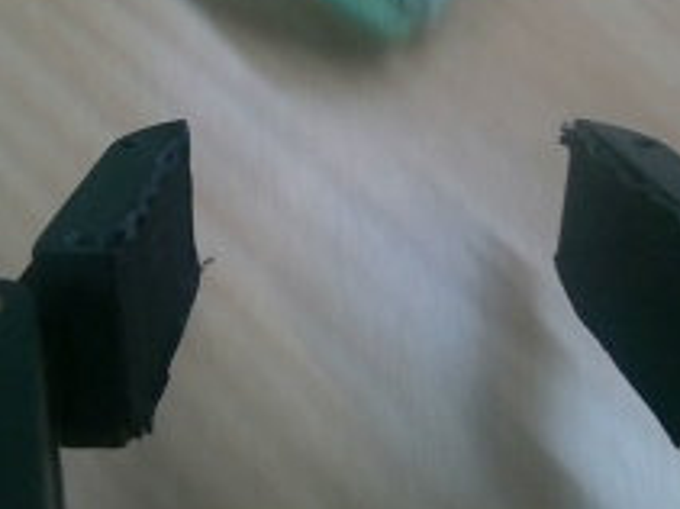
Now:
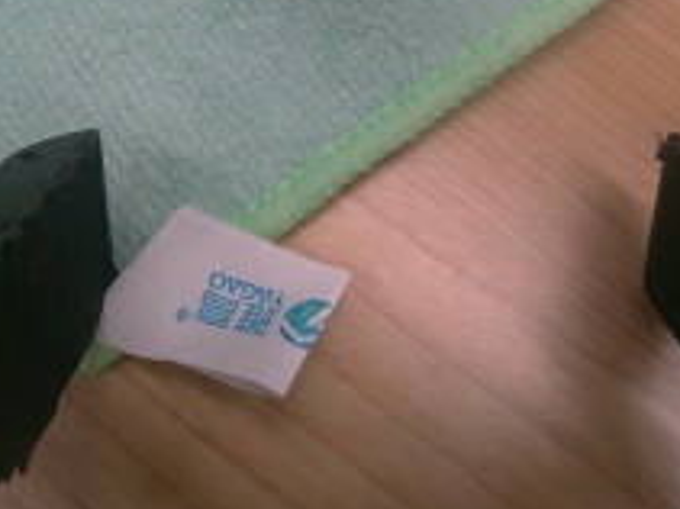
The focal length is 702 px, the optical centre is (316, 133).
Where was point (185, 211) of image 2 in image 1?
moved
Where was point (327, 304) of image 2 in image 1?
moved
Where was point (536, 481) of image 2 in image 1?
out of view
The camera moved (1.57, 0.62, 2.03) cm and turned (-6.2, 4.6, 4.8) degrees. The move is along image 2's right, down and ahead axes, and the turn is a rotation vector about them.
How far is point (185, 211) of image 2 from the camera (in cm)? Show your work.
In image 1: it moved, so can't triangulate
Depth: about 10.4 cm
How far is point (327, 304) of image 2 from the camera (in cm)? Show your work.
In image 1: it moved, so can't triangulate
Depth: about 10.0 cm
